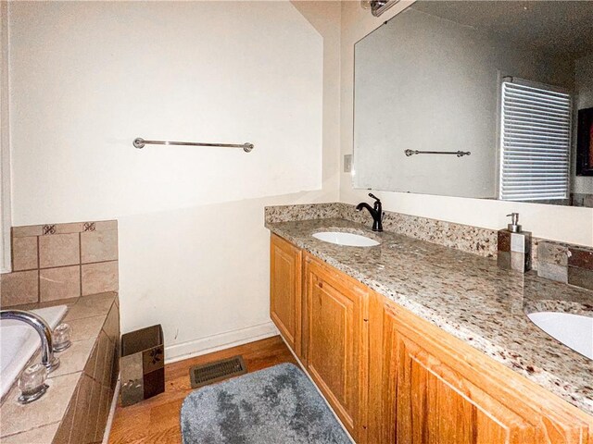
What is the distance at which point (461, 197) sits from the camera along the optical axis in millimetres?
1255

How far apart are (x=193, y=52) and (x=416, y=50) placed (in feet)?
4.16

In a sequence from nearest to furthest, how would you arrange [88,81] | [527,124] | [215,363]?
1. [527,124]
2. [88,81]
3. [215,363]

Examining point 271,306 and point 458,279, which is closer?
point 458,279

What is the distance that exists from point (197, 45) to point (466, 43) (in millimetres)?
1441

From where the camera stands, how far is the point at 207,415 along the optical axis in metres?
1.37

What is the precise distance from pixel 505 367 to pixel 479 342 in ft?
0.19

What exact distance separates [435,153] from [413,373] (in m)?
1.07

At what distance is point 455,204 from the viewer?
1287 millimetres

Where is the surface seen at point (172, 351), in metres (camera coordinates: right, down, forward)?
(-0.78, 0.81, 1.79)

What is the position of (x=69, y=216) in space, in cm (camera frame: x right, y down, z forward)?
(-121, -3, 151)

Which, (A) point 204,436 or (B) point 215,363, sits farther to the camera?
(B) point 215,363

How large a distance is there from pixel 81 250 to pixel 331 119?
1.77 meters

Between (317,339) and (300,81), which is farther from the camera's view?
(300,81)

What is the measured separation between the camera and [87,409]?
1.02 metres

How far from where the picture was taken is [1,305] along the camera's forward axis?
4.68 feet

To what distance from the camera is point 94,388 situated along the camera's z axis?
1.14 m

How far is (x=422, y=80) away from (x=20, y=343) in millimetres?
2295

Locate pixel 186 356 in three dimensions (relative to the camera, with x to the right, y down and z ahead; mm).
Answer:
(-704, 865, 1825)

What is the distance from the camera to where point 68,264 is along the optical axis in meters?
1.52

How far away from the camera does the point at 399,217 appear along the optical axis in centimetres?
159

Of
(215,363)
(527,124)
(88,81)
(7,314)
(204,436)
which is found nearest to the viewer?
(7,314)

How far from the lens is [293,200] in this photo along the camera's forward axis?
2.03 metres
